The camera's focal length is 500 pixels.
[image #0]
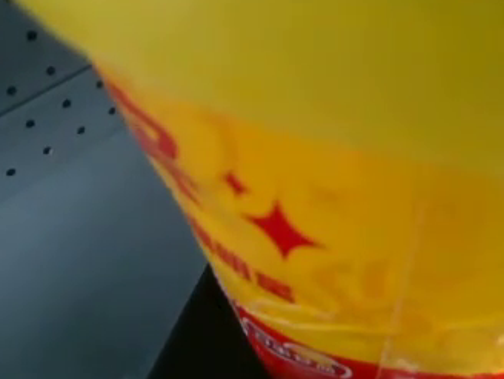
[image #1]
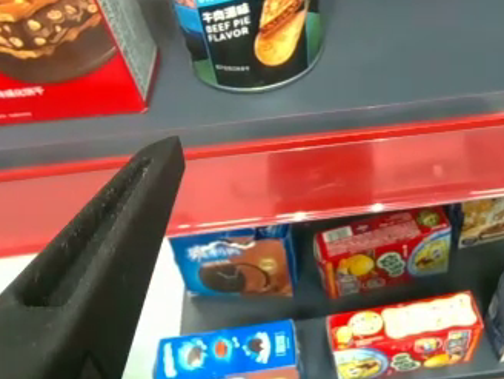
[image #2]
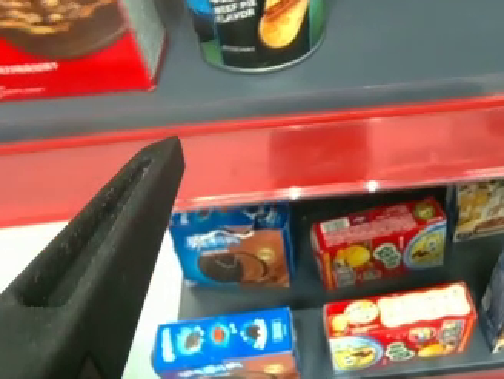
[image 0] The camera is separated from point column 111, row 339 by 28 cm.
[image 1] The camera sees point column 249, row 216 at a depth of 24 cm.
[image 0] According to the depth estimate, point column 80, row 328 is 29 cm from the camera.
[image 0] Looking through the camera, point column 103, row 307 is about 29 cm away.
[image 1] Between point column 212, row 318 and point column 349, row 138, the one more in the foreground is point column 349, row 138.
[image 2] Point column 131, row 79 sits 25 cm from the camera.
